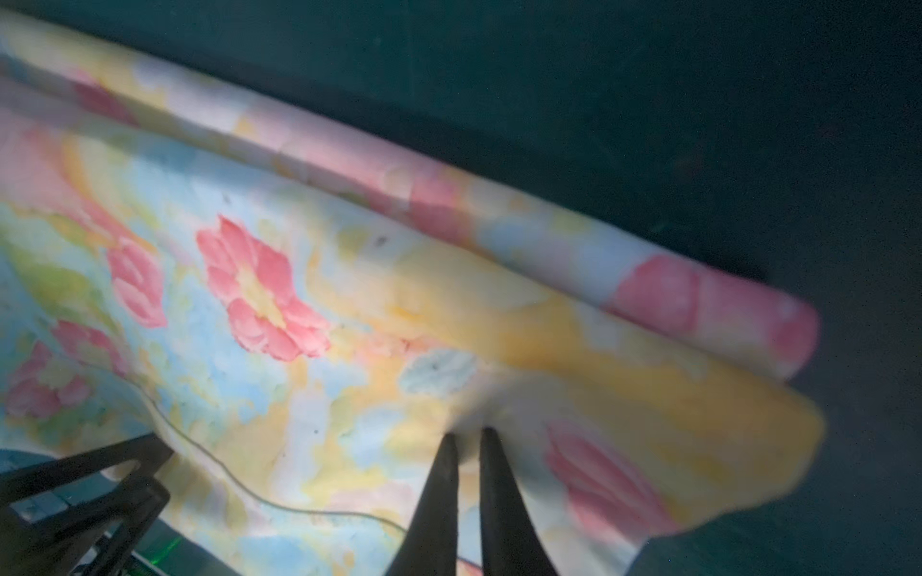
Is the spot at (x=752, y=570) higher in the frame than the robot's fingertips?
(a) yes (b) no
(b)
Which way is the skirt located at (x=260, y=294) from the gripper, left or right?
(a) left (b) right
(a)
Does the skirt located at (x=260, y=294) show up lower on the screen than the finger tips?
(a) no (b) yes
(a)
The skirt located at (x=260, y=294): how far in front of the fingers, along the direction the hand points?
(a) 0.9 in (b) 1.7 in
(a)
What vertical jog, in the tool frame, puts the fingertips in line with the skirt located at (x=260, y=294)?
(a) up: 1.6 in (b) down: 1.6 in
(a)
